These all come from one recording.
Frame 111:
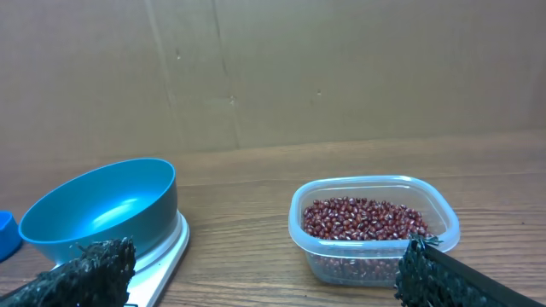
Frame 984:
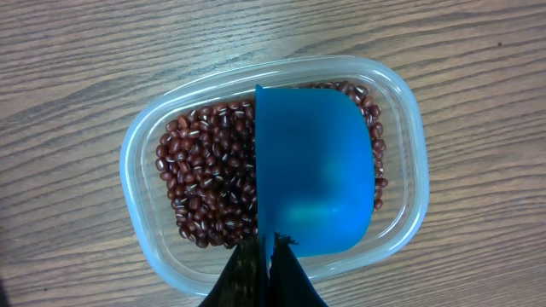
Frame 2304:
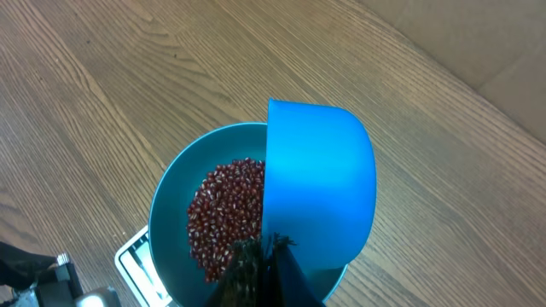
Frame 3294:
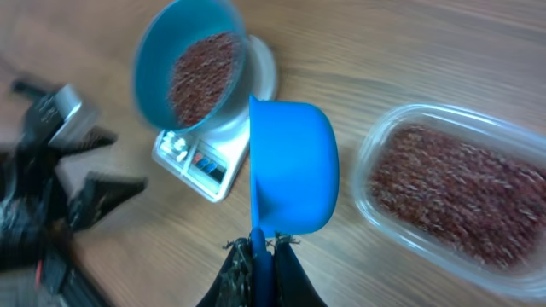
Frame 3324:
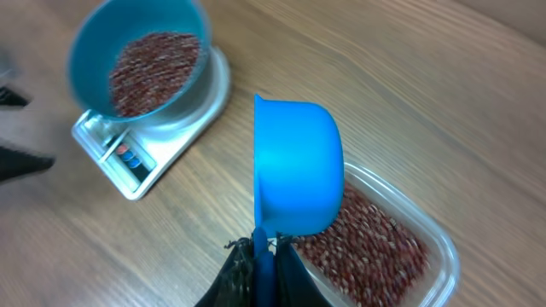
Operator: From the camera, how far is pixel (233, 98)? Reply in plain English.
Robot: The depth of pixel (233, 98) is 38.4cm.
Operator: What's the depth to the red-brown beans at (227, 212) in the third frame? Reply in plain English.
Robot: The camera sees the red-brown beans at (227, 212) in the third frame at a depth of 27.0cm.
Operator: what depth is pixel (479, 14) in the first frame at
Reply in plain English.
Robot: Pixel (479, 14) in the first frame sits 49.2cm from the camera.
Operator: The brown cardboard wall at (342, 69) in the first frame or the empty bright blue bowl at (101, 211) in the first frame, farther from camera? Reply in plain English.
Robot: Between the brown cardboard wall at (342, 69) in the first frame and the empty bright blue bowl at (101, 211) in the first frame, the one lying at greater depth is the brown cardboard wall.
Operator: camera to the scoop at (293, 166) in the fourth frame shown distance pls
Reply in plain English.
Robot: Seen from the camera, the scoop at (293, 166) in the fourth frame shown lies at a depth of 9.9cm.
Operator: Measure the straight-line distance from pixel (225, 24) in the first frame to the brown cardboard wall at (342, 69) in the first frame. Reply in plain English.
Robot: The brown cardboard wall at (342, 69) in the first frame lies at a distance from pixel (225, 24) in the first frame of about 25.1cm.
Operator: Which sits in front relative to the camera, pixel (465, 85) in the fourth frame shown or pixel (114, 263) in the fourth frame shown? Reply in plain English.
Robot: Pixel (465, 85) in the fourth frame shown and pixel (114, 263) in the fourth frame shown differ in depth, and the closer of them is pixel (465, 85) in the fourth frame shown.
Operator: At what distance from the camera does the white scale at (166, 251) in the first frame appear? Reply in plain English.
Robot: From where the picture was taken, the white scale at (166, 251) in the first frame is about 33.3cm away.
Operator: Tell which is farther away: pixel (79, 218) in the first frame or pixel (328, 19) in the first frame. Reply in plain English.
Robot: For pixel (79, 218) in the first frame versus pixel (328, 19) in the first frame, the deeper object is pixel (328, 19) in the first frame.
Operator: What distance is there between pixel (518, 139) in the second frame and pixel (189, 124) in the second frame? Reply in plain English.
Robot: The direct distance between pixel (518, 139) in the second frame and pixel (189, 124) in the second frame works out to 26.3cm.
